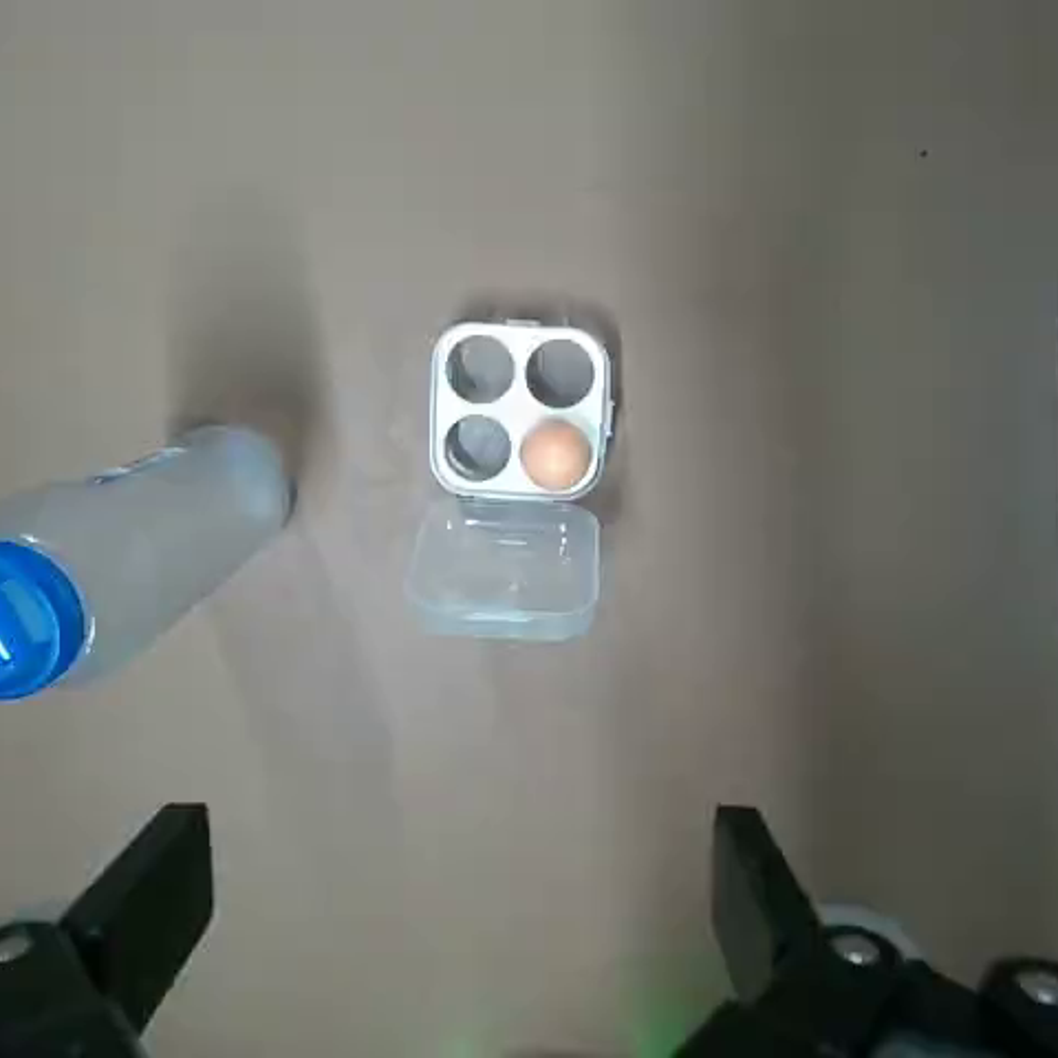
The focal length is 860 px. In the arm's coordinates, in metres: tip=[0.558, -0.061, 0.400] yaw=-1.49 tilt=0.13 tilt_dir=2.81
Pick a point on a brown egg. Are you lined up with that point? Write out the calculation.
Brown egg: at (556, 452)
Going straight down, the gripper lands at: (540, 479)
Gap right in the picture ≈ 0.009 m
Gap up in the picture ≈ 0.016 m
Picture right, in the arm's axes = (cos(yaw), sin(yaw)) = (cos(-1.49), sin(-1.49)) = (0.081, -0.997)
Picture up, in the arm's axes = (-sin(yaw), cos(yaw)) = (0.997, 0.081)
Move = gap right * picture right + gap up * picture up = 0.009 * (0.081, -0.997) + 0.016 * (0.997, 0.081) = (0.017, -0.008) m
New position = tip + move = (0.558, -0.061) + (0.017, -0.008) = (0.575, -0.069) m
Length of the move = sqrt(0.017^2 + (-0.008)^2) = 0.019 m
Lined up (within 0.02 m)? 0.019 < 0.02, so yes
